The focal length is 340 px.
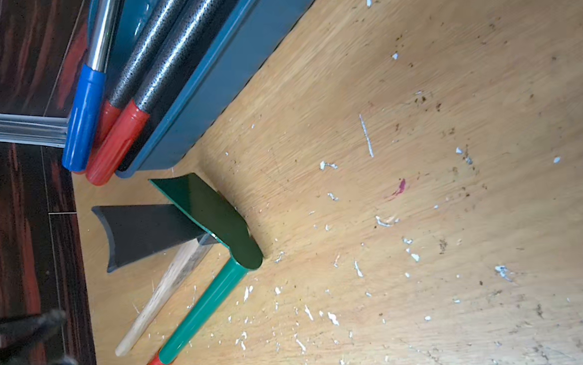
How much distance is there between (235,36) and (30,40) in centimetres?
57.4

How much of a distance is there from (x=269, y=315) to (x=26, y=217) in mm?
742

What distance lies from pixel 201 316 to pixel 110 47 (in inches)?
11.21

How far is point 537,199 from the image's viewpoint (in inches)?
7.36

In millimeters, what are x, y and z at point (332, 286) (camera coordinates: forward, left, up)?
(266, -31, -78)

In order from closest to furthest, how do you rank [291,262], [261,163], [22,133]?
[291,262] < [261,163] < [22,133]

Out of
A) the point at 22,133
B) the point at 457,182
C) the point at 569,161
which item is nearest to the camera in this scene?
the point at 569,161

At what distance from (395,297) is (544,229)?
9.0cm

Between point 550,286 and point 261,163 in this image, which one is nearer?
point 550,286

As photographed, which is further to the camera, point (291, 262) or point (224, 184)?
point (224, 184)

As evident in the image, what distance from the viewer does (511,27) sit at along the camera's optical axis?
0.198 metres

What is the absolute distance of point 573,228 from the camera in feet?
0.583

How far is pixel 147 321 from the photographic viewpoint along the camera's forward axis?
463 mm

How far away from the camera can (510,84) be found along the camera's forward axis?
19.7cm

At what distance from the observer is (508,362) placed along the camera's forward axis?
0.628 ft

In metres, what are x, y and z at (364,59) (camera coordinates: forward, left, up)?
(0.254, -0.049, 0.081)

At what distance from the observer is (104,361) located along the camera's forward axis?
612mm

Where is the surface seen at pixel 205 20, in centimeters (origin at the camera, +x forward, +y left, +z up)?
(30.3, 7.9, 13.4)

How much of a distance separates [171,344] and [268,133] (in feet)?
0.912

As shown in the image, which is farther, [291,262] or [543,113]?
[291,262]

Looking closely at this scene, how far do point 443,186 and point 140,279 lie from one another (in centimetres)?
45.9

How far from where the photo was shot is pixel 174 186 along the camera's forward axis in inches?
12.98

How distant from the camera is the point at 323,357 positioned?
0.269 m
